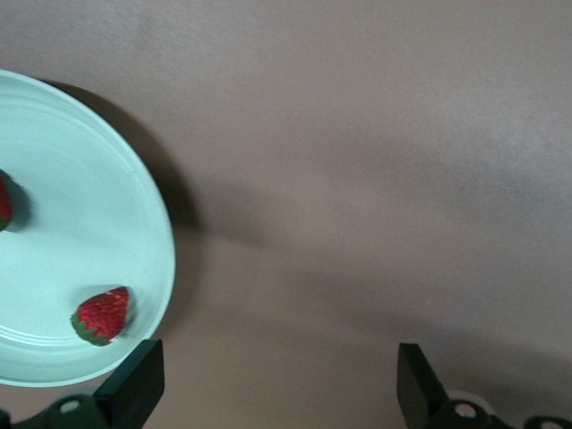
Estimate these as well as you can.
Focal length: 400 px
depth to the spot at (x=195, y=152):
24 cm
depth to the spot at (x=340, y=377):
29 cm
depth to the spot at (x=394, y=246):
25 cm
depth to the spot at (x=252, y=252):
26 cm
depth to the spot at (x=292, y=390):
29 cm
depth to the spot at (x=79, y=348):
27 cm
